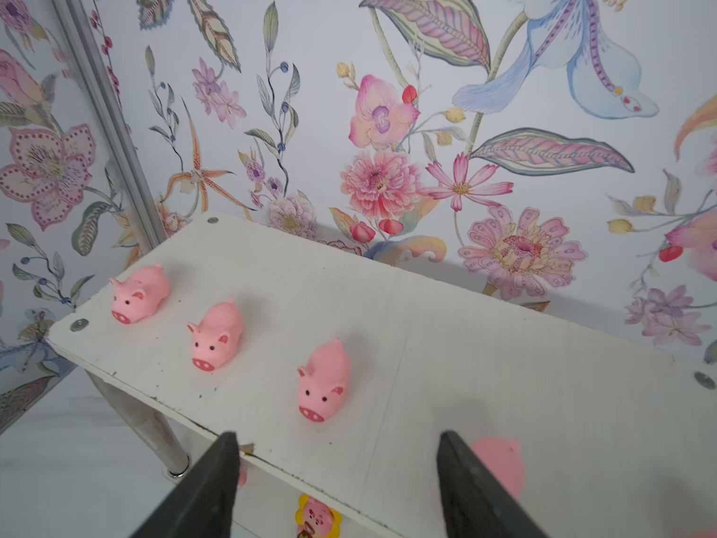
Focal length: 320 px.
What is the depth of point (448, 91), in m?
0.363
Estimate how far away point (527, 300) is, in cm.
48.2
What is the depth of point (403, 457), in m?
0.192
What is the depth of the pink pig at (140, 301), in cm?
24.2
